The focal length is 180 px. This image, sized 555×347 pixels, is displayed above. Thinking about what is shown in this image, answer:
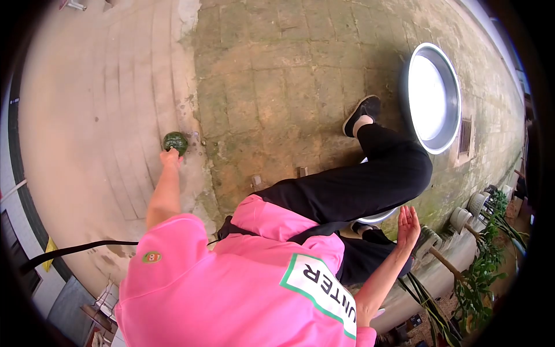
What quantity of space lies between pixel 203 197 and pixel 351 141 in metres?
0.702

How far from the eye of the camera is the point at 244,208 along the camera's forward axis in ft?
1.317

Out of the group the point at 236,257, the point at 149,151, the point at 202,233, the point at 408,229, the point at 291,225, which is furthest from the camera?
the point at 149,151

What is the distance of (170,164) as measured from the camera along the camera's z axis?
1.486 ft

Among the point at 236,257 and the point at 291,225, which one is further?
the point at 291,225

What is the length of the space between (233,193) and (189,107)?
16.28 inches

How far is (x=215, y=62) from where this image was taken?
58.2 centimetres

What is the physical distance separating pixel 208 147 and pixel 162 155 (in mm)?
226

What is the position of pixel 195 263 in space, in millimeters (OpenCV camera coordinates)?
(-83, 112, 170)

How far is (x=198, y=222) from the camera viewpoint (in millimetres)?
250

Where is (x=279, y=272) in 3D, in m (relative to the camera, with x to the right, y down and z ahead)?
(0.013, 0.129, 0.187)

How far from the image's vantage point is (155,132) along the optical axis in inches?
24.88

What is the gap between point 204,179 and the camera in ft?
2.415

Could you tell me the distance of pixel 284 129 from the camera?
26.91 inches

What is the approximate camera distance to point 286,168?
732mm

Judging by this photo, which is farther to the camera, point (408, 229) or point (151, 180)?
point (151, 180)

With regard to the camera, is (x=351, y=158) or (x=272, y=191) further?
(x=351, y=158)

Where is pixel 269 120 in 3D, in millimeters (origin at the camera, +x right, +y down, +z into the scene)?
(6, -176, 670)

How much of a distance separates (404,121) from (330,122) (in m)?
0.417

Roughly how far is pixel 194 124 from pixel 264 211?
498 millimetres

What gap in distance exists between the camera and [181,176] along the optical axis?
2.348ft

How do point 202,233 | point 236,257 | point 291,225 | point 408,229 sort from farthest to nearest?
point 408,229
point 291,225
point 202,233
point 236,257

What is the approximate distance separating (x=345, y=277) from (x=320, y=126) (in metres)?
0.561
